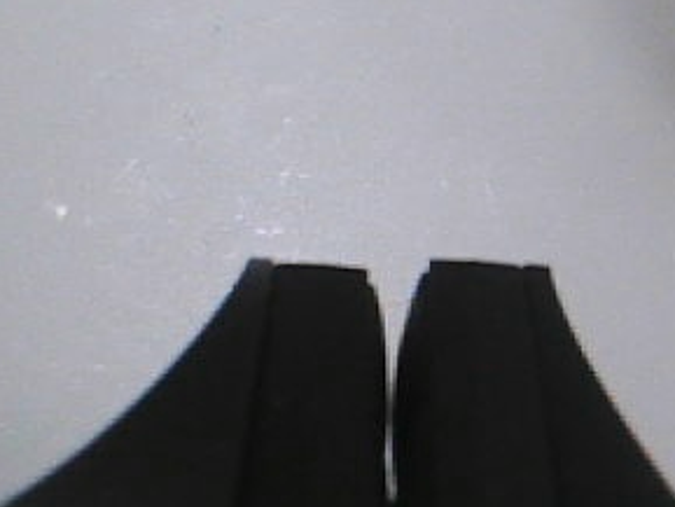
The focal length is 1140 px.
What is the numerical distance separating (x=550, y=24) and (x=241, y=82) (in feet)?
0.40

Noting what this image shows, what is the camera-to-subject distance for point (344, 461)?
0.09 m

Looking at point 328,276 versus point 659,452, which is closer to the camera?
point 328,276

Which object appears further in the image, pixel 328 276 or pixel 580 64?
pixel 580 64

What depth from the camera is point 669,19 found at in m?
0.44

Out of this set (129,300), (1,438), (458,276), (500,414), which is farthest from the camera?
(129,300)

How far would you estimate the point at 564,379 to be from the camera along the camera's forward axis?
98 mm

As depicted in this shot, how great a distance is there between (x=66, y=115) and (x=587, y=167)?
0.18 meters

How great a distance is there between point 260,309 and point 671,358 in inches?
10.84

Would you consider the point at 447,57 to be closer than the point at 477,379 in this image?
No

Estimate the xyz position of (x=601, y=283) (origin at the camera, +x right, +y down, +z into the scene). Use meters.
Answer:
(0.085, 0.010, 0.372)

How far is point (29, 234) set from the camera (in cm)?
37.9

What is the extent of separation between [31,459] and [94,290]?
0.181 ft

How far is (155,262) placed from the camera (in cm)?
37.4

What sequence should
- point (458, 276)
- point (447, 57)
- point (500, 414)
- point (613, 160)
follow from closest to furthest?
point (500, 414)
point (458, 276)
point (613, 160)
point (447, 57)

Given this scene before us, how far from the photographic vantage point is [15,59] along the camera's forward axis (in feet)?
1.38

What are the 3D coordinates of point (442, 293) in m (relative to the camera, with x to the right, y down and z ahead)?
(0.010, 0.004, 0.111)

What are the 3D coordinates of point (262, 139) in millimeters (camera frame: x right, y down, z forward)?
(-26, -40, 402)

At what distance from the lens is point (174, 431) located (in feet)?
0.29

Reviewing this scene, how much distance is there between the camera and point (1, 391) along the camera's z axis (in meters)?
0.35

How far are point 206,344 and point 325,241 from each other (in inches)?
11.05

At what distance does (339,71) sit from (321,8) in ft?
0.11

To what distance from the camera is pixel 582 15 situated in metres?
0.44
